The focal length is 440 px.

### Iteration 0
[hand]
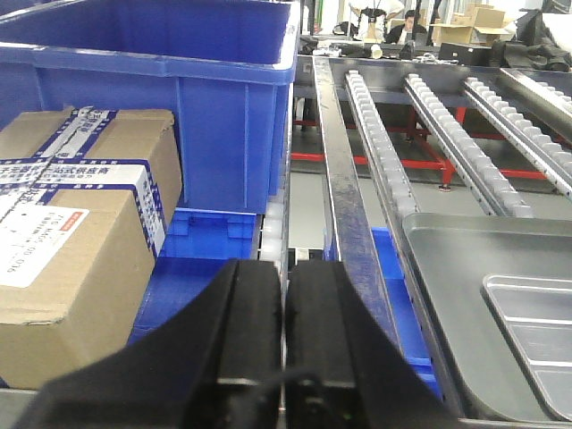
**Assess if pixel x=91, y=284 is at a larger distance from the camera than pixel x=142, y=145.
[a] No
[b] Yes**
a

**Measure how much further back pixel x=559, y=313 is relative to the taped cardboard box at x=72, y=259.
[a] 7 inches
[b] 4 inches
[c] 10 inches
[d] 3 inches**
b

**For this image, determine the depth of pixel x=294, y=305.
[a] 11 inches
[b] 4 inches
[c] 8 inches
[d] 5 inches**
b


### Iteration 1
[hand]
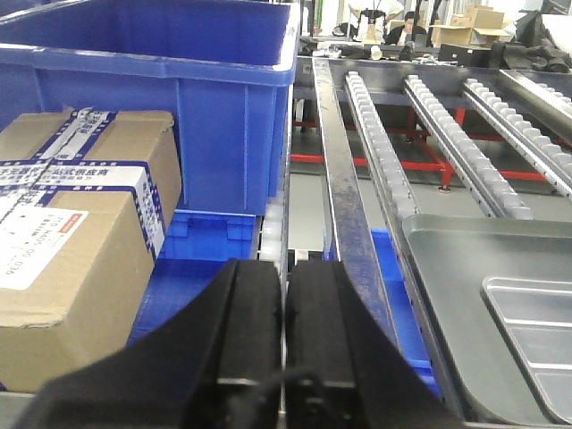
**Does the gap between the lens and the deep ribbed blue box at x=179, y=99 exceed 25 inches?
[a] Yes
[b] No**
b


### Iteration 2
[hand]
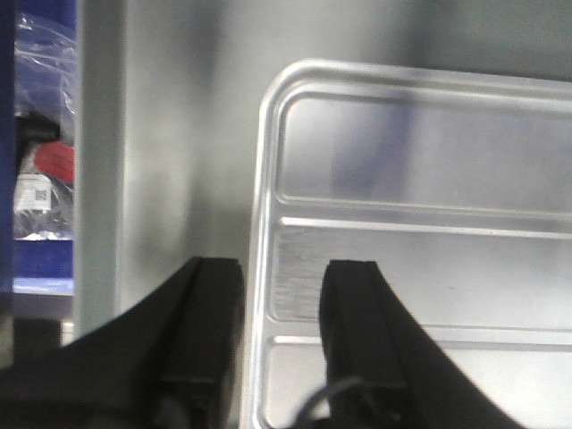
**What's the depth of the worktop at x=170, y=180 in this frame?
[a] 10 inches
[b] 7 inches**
b

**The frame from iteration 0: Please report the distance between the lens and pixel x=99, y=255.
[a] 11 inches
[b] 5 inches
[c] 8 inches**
a

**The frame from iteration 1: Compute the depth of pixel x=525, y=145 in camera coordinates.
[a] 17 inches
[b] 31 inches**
b

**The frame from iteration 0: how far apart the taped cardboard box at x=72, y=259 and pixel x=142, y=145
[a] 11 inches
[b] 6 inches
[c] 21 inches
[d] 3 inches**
b

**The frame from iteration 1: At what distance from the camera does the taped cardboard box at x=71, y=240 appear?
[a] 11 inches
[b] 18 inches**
a

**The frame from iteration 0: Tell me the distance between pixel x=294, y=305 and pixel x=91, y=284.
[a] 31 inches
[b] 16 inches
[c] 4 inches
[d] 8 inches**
d

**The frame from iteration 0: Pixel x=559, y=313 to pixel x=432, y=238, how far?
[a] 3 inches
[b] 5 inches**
b

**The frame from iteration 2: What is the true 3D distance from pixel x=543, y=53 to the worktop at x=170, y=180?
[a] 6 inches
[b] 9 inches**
a

